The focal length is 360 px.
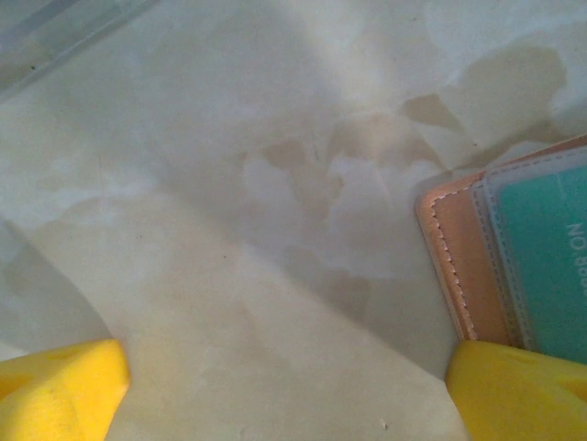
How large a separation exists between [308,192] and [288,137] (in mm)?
15

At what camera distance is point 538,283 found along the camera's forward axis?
83mm

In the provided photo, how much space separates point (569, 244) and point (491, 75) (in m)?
0.044

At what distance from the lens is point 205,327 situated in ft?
0.304

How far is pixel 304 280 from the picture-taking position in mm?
91

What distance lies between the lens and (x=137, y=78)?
91 millimetres

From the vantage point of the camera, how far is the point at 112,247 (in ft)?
0.304

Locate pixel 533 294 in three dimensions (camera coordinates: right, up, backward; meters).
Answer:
(0.058, -0.017, -0.084)

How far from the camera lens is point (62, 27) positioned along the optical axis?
88mm

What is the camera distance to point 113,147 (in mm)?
92

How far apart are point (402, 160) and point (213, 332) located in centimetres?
6.4

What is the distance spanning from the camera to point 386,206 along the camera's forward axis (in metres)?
0.090

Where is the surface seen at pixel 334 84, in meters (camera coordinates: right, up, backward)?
(0.012, 0.034, -0.089)

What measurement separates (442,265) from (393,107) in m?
0.041

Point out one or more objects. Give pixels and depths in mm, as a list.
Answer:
- worktop (230,184): 91 mm
- teal card (550,249): 82 mm
